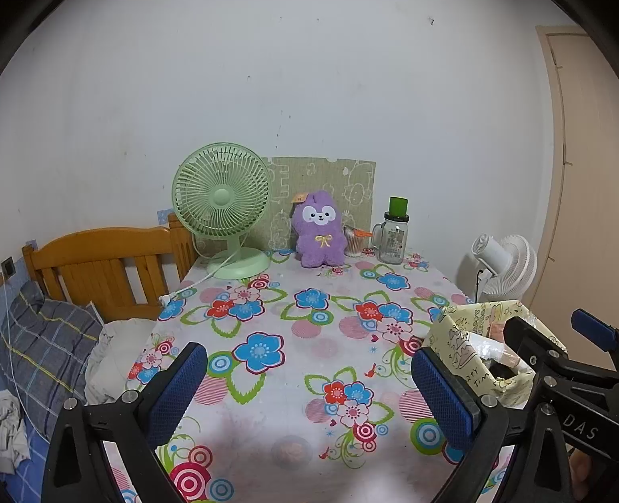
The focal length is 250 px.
> What is the distance between the camera and pixel x=437, y=240?
a: 47.3 cm
b: 84.6 cm
b
> distance from camera to pixel x=240, y=259?
a: 64.7 cm
b: 29.4 cm
a
> Judge whether pixel x=379, y=73 lies more than 29 cm away from the camera.
a: No
b: Yes
b
> Pixel x=210, y=398 to pixel x=379, y=73, how far?
a: 194.1 cm
b: 90.9 cm
b
> Is distance camera to pixel x=229, y=223 smaller than 100 cm?
a: No
b: Yes
b
> What depth would a depth sensor at the camera report for pixel x=210, y=398?
a: 46.2 cm
b: 135.8 cm
c: 79.2 cm
d: 26.9 cm
d
> What's the 3D distance pixel x=240, y=259 to pixel x=437, y=240?
a: 33.4 cm
b: 146.9 cm
c: 70.0 cm
d: 308.3 cm
c
> How far from the camera would you say pixel x=338, y=257 is?
a: 41.1 cm
b: 66.0 cm
c: 106.2 cm
b
